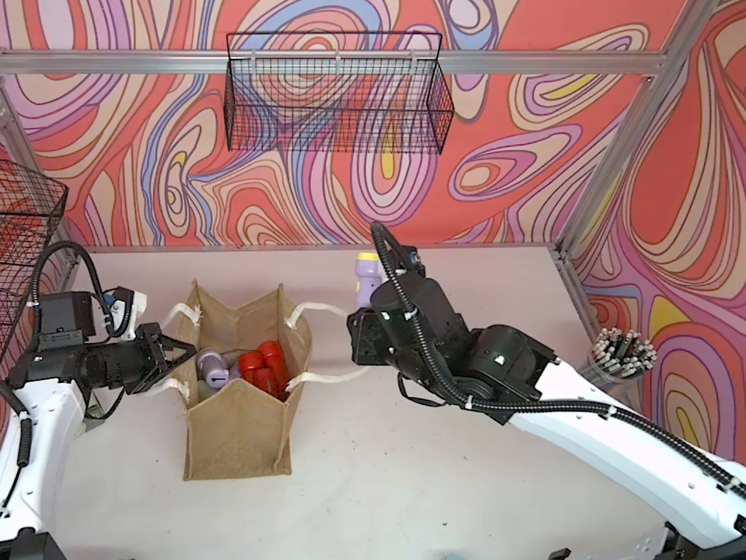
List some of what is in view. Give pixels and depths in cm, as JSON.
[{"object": "burlap tote bag", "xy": [246, 431], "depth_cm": 81.3}, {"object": "small green white device", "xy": [86, 424], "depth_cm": 91.5}, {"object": "cup of pens", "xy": [621, 352], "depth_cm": 86.4}]
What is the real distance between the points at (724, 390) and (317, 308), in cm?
63.9
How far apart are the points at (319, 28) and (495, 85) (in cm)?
34.7
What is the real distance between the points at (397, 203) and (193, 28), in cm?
55.4
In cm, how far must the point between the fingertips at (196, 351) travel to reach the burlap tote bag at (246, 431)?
14.8
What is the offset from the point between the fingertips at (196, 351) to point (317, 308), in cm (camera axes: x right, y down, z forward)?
18.5, -6.5, 3.6
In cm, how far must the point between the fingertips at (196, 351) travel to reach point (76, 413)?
25.2
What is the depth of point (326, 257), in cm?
124.5
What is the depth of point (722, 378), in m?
0.810
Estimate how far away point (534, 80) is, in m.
0.958
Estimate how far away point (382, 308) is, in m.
0.511
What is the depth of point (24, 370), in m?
0.563
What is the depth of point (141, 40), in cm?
90.2
